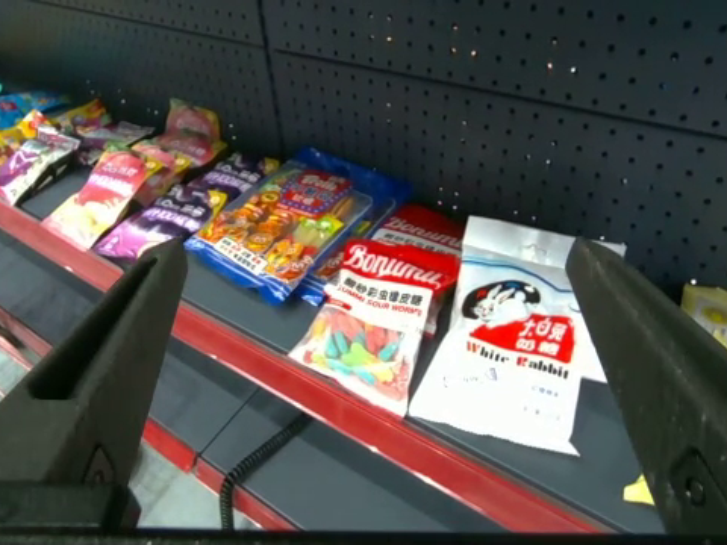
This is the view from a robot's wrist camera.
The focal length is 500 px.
* **shallower of the spot at x=2, y=291 and the spot at x=196, y=62:** The spot at x=196, y=62.
* **the spot at x=632, y=477 depth from viewpoint:** 40.2 cm.
* **camera-to-spot at x=249, y=509 distance:** 83.0 cm.
* **proximity winner the spot at x=559, y=376 vs the spot at x=570, y=109:** The spot at x=559, y=376.
* **viewer distance to the spot at x=308, y=460:** 84.8 cm.
